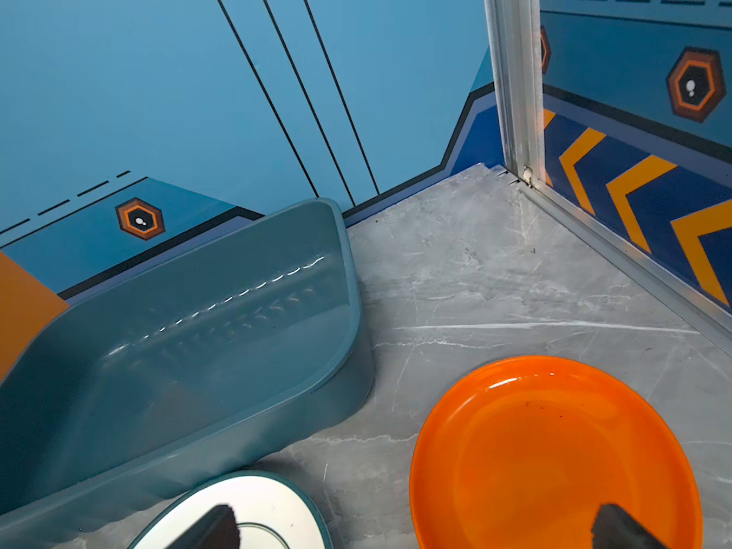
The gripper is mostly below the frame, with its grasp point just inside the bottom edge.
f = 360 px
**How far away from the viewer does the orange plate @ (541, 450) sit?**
about 226 mm

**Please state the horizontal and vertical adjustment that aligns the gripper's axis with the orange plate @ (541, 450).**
81 mm right and 84 mm down

